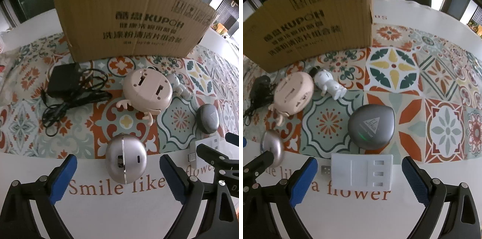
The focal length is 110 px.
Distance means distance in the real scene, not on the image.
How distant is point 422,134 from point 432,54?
17.0cm

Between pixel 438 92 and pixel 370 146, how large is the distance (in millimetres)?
143

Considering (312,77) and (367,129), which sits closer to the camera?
(367,129)

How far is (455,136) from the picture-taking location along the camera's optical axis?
0.140 m

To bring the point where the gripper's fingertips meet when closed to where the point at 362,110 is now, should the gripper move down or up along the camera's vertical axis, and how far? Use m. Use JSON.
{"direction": "up", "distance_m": 0.054}

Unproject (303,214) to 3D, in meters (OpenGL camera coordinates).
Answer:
(-0.105, -0.167, -0.128)

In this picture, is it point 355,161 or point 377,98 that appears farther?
point 377,98

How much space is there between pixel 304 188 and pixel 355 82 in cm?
15.1

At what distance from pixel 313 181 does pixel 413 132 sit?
6.42 inches

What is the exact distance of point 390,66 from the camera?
0.548 ft

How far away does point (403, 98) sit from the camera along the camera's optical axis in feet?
0.511

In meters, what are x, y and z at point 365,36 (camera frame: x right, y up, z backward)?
(0.006, 0.132, -0.145)

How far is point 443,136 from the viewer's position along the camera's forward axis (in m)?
0.142

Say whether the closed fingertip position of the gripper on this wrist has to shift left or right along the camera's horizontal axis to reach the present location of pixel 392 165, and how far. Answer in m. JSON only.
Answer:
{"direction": "right", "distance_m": 0.044}

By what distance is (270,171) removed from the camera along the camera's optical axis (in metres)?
0.145

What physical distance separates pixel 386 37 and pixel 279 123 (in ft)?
0.794

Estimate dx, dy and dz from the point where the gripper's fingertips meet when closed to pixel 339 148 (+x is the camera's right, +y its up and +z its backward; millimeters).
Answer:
(-29, 5, -21)

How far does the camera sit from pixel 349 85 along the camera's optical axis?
164mm

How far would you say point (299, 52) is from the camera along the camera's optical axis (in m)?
0.152

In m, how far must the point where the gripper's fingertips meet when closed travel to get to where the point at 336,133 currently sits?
0.049

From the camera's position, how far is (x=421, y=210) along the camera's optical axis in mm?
121

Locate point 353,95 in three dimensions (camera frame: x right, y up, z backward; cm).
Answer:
(-1.2, 3.5, -16.0)

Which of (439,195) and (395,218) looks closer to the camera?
(439,195)

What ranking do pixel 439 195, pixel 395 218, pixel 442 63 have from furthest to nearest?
1. pixel 442 63
2. pixel 395 218
3. pixel 439 195

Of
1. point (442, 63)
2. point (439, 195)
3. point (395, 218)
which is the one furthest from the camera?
point (442, 63)

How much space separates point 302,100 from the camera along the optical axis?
134 millimetres

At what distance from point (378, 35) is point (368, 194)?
0.282 m
